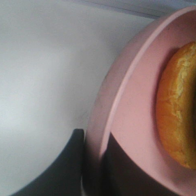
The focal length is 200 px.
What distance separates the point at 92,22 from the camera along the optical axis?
23.0 cm

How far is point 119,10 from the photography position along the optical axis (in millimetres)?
248

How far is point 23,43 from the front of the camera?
193 millimetres

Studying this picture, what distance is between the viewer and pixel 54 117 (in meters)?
0.22

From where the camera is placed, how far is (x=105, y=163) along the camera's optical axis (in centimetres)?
8.6

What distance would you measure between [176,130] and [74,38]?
0.464 feet

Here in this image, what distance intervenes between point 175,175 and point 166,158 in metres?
0.02

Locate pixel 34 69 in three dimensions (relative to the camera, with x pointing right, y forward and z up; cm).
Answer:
(-6.4, 20.2, 2.8)

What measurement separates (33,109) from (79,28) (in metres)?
0.10

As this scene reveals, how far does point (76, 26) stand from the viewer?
0.720 feet

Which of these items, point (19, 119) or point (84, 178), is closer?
point (84, 178)

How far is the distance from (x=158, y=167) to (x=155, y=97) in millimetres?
55

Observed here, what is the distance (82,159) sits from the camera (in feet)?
0.33

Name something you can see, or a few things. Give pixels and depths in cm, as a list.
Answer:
- pink plate (130, 118): 14.4 cm

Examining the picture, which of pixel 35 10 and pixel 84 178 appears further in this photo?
pixel 35 10

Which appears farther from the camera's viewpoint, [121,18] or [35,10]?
[121,18]

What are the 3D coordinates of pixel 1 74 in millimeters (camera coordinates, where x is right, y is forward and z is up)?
(-89, 186, 21)

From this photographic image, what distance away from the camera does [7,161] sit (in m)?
0.20
